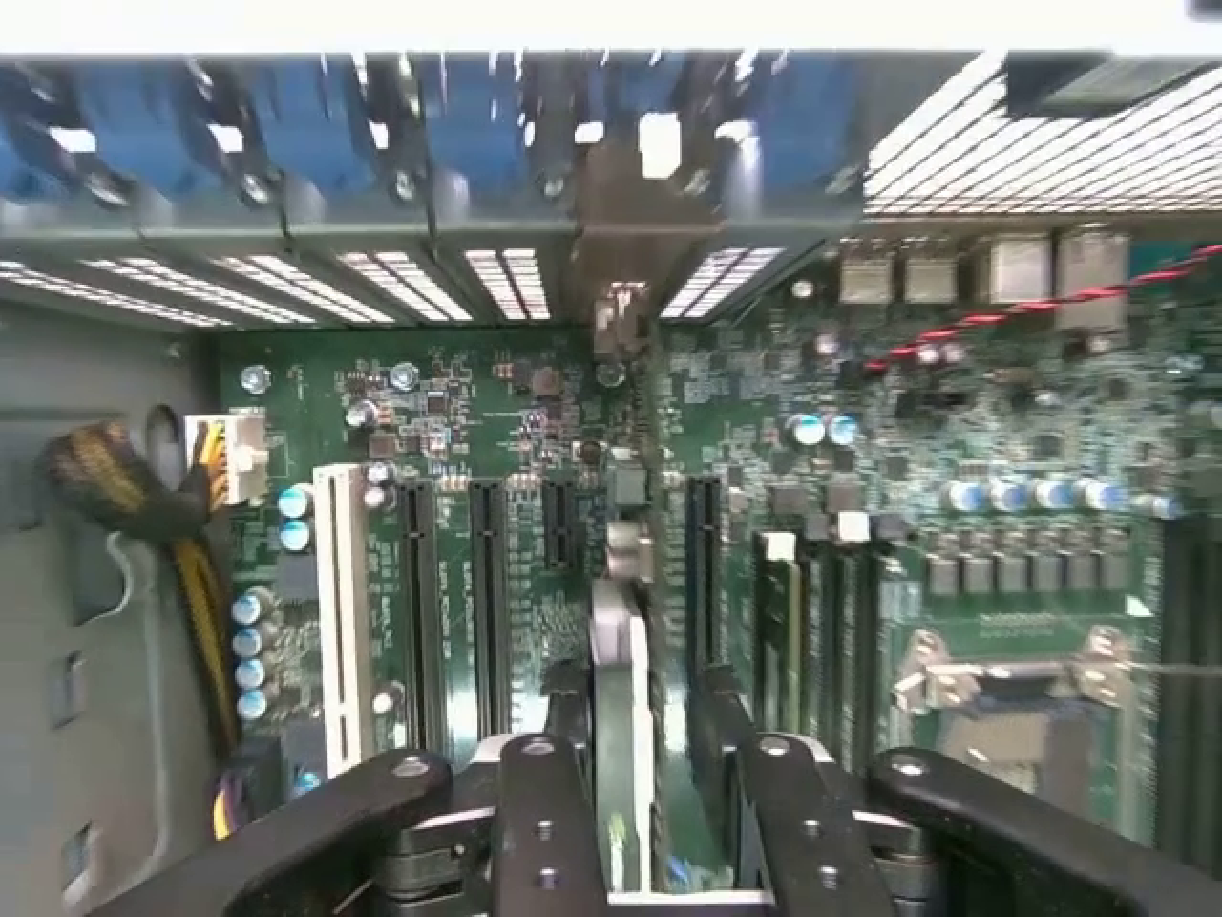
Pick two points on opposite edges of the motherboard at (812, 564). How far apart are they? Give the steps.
Physical span: about 27.3 cm
Edge pixels: (236, 625), (1164, 528)
Span in the image = sqrt((1164 - 236)^2 + (625 - 528)^2) = 933 px
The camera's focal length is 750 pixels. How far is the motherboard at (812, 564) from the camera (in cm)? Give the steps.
Distance from the camera = focal length * physical span / span in the image = 750 * 27.3 / 933 = 21.9 cm
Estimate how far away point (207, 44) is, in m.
0.06
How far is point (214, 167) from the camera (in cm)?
9.8
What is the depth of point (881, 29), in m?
0.07
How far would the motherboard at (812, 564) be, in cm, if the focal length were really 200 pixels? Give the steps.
Distance from the camera = focal length * physical span / span in the image = 200 * 27.3 / 933 = 5.9 cm
